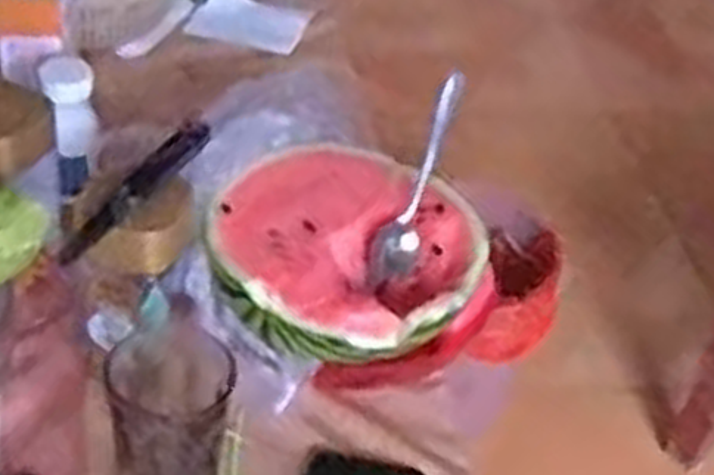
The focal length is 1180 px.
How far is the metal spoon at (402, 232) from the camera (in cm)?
78.9
